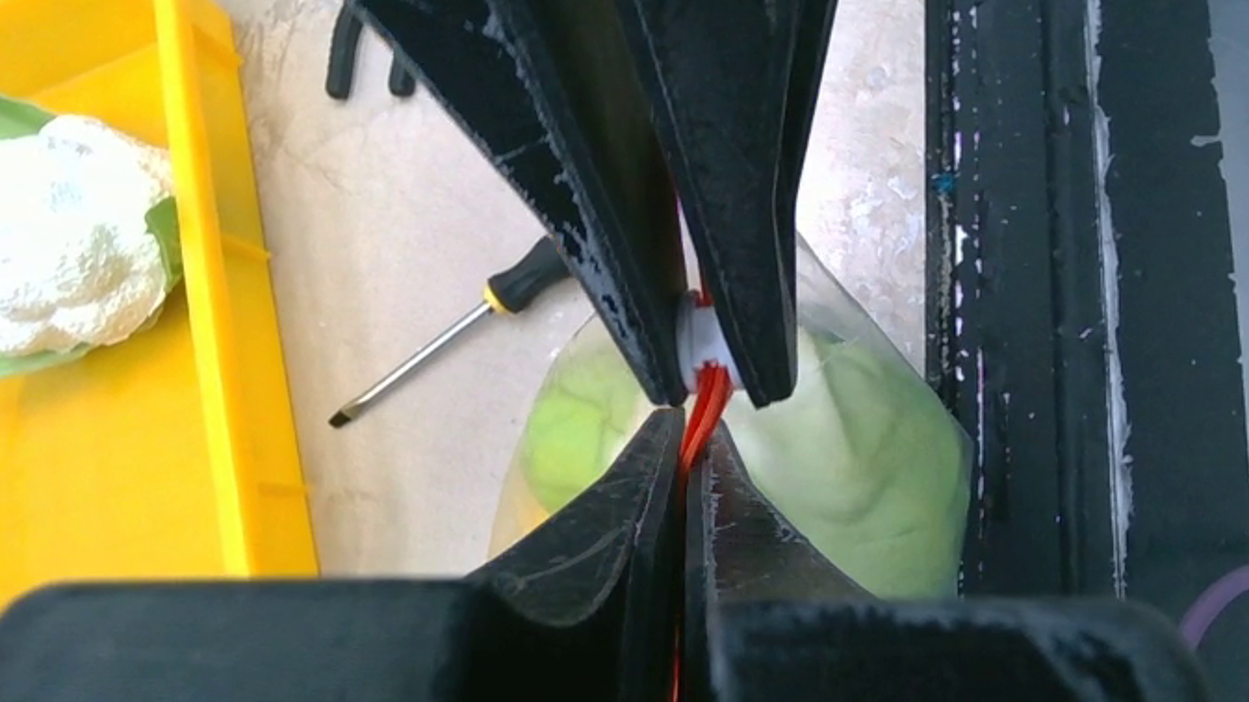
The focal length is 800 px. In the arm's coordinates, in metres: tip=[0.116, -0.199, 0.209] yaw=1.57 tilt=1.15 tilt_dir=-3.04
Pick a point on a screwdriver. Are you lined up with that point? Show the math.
Screwdriver: at (515, 285)
Going straight down, the gripper lands at: (811, 494)
Error right in the image ≈ -0.132 m
Error up in the image ≈ 0.094 m
Image right, in the arm's axes = (cos(yaw), sin(yaw)) = (cos(1.57), sin(1.57)) = (0.001, 1.000)
Image up, in the arm's axes = (-sin(yaw), cos(yaw)) = (-1.000, 0.001)
Move = error right × image right + error up × image up = -0.132 × (0.001, 1.000) + 0.094 × (-1.000, 0.001) = (-0.094, -0.132) m
New position = tip + move = (0.116, -0.199) + (-0.094, -0.132) = (0.022, -0.331) m
Length of the move = √((-0.094)² + (-0.132)²) = 0.162 m
Lined up (within 0.02 m)? 0.162 ≥ 0.02, so no
